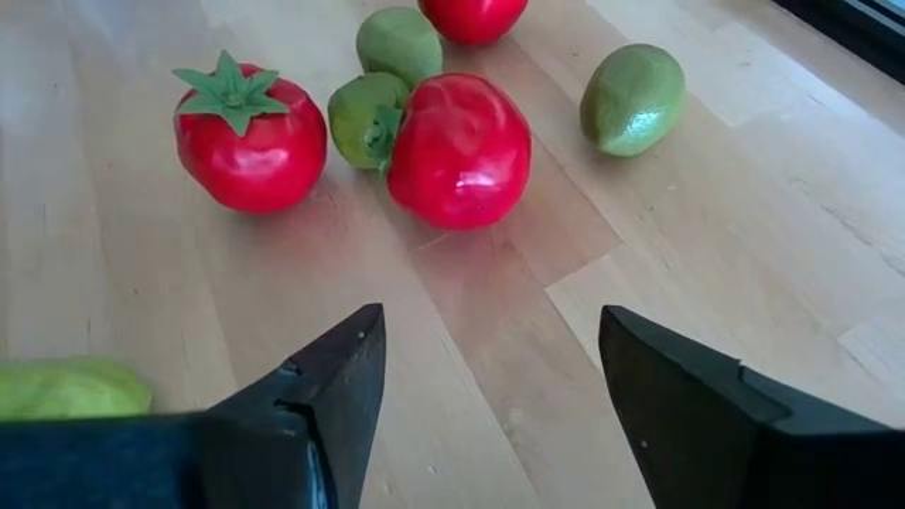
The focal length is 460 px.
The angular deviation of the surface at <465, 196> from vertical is 25 deg.
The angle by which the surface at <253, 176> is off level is 71 deg.
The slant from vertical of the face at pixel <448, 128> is 70 deg.
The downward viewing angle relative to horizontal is 60 deg.
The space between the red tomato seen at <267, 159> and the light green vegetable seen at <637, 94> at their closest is 5 in.
